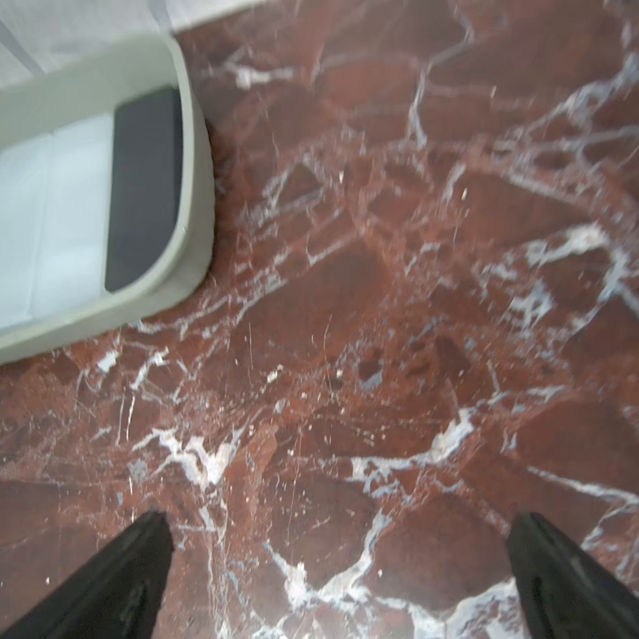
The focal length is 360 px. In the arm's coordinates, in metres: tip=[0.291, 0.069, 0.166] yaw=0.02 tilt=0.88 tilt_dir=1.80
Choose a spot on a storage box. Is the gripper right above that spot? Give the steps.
Storage box: at (60, 337)
Where the gripper would land: (398, 498)
Error right in the picture ~ -0.259 m
Error up in the picture ~ 0.107 m
Picture right, in the arm's axes = (cos(yaw), sin(yaw)) = (cos(0.02), sin(0.02)) = (1.000, 0.020)
Picture up, in the arm's axes = (-sin(yaw), cos(yaw)) = (-0.020, 1.000)
Move = error right * picture right + error up * picture up = -0.259 * (1.000, 0.020) + 0.107 * (-0.020, 1.000) = (-0.261, 0.102) m
New position = tip + move = (0.291, 0.069) + (-0.261, 0.102) = (0.030, 0.171) m
Distance to move = sqrt((-0.261)**2 + 0.102**2) = 0.280 m
Lined up (within 0.02 m)? 0.280 >= 0.02, so no
